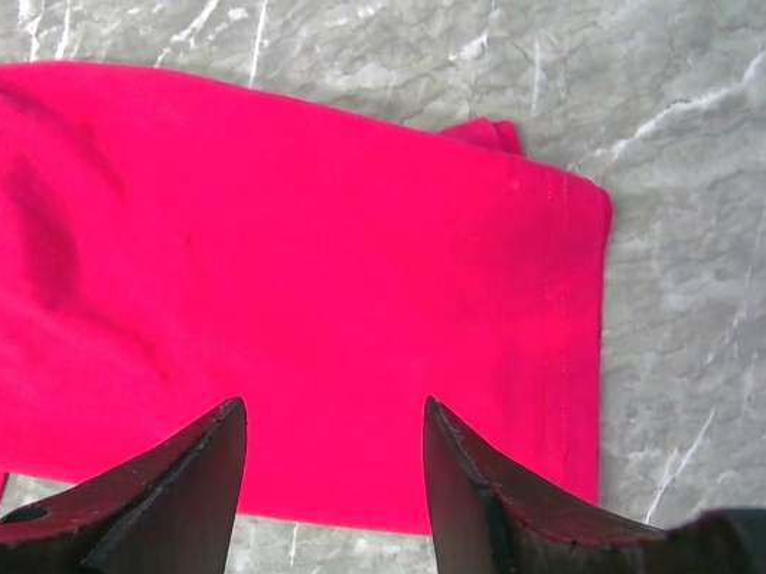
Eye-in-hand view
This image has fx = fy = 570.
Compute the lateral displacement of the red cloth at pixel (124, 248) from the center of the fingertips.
4.3 in left

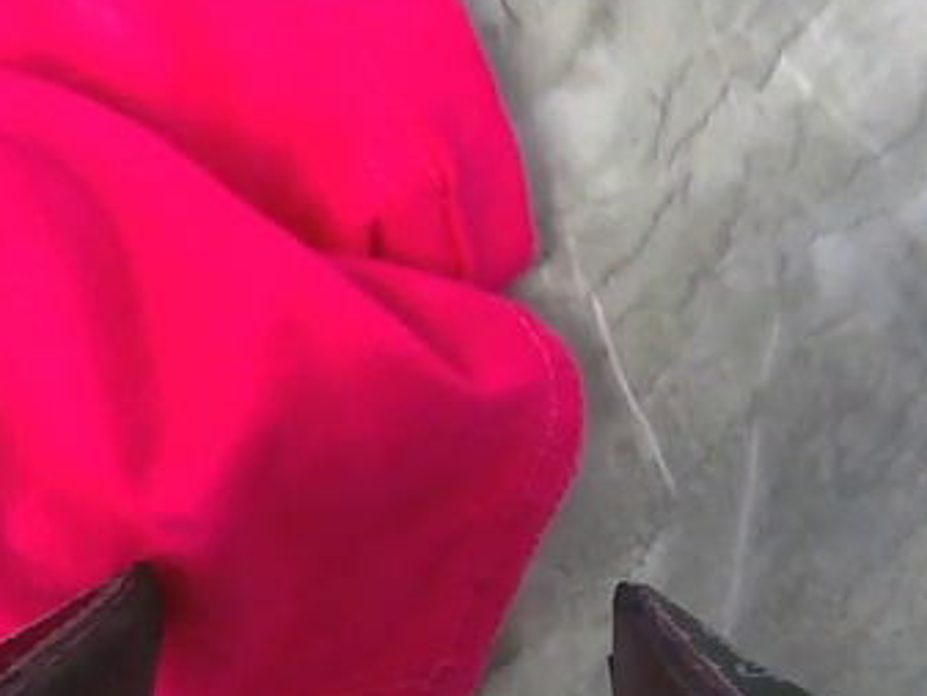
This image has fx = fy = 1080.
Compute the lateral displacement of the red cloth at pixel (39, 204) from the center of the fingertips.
1.8 in left

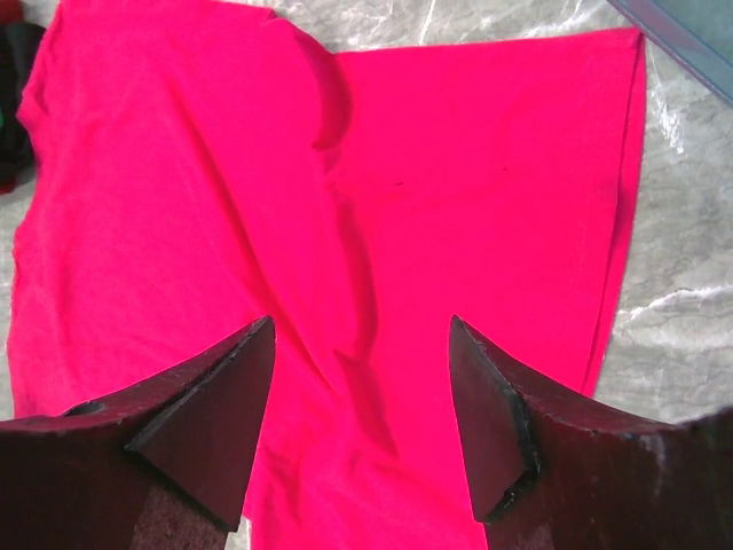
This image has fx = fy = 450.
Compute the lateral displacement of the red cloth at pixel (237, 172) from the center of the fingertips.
4.4 in left

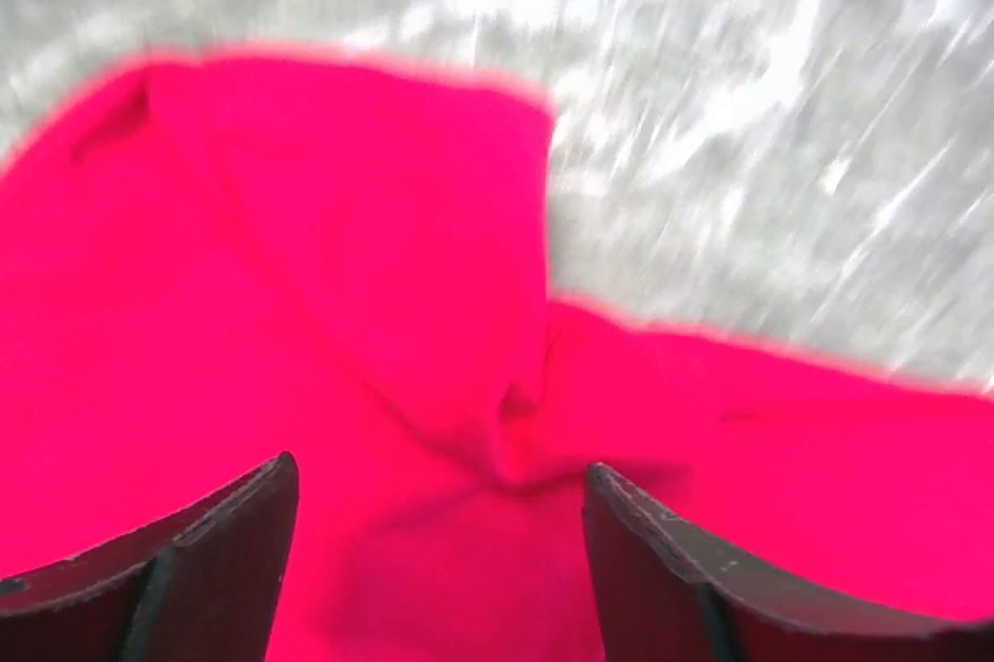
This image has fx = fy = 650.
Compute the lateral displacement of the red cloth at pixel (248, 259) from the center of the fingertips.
2.5 in left

